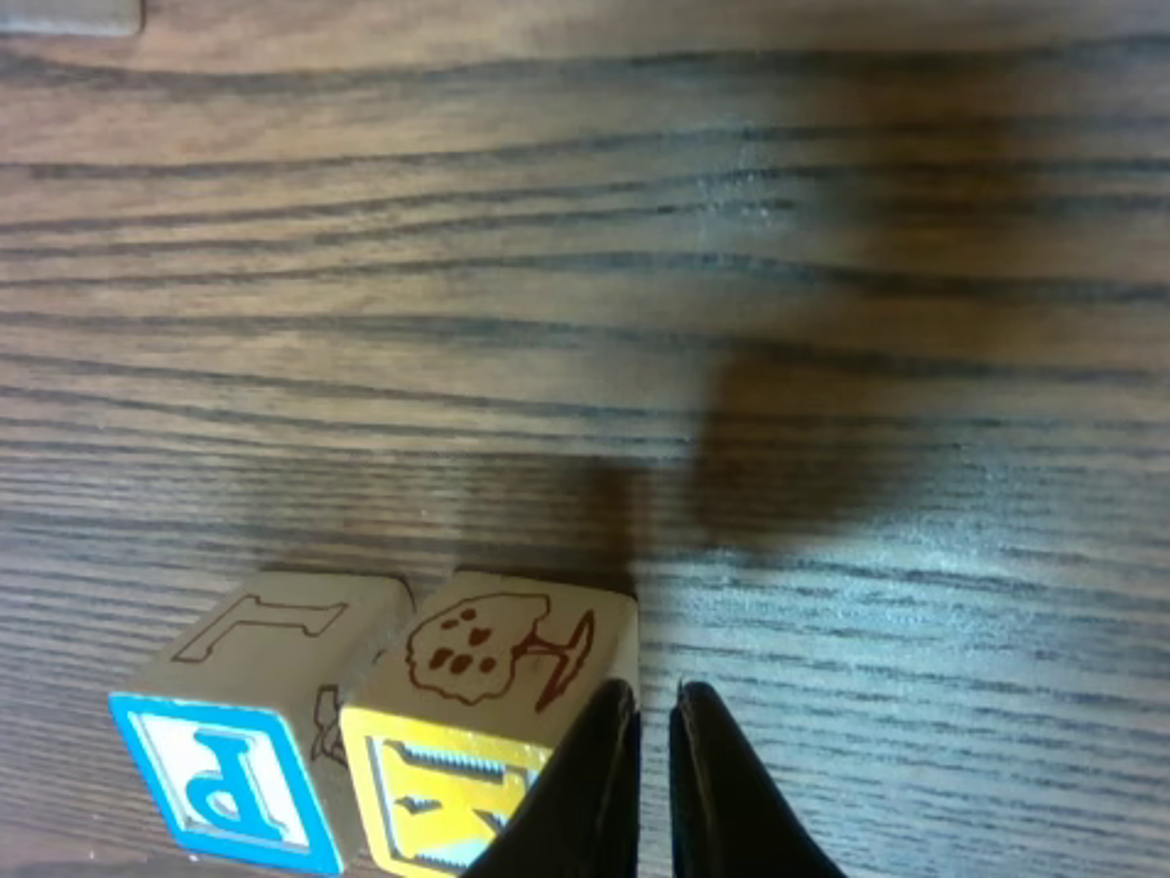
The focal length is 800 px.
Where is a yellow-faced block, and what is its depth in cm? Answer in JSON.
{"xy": [469, 702], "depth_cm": 9.5}
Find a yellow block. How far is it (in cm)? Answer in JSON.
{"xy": [442, 778], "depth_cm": 9.5}
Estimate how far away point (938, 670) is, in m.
0.108
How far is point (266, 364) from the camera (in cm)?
11.5
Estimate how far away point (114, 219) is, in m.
0.112
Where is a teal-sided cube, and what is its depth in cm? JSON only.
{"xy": [229, 705], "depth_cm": 10.1}
